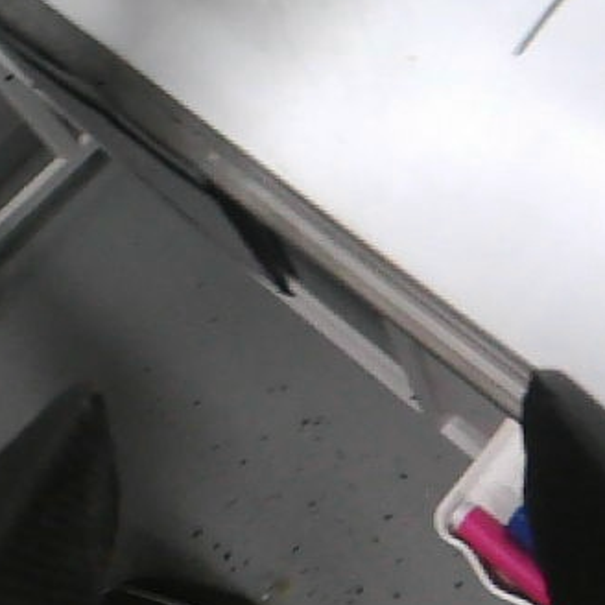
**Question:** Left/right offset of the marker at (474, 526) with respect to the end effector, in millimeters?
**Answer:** 78 mm right or so.

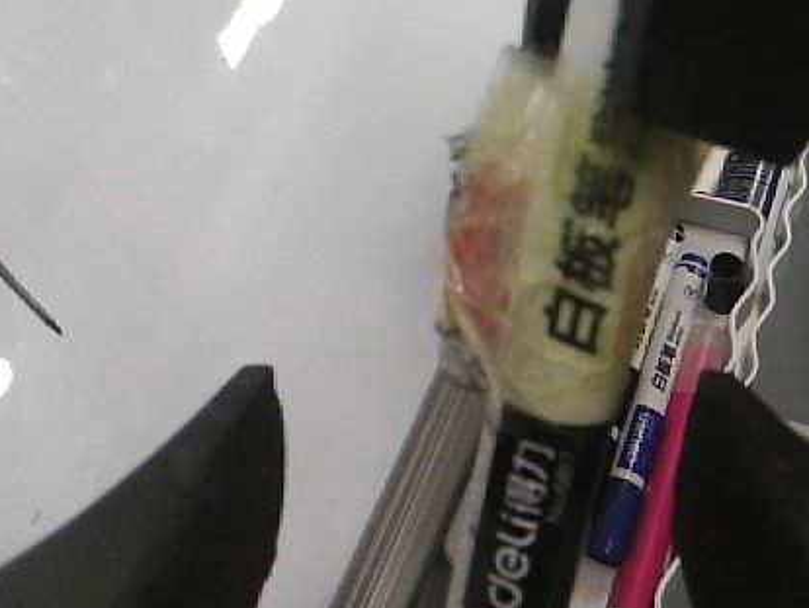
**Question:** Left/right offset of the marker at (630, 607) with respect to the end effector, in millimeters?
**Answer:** 59 mm right or so.

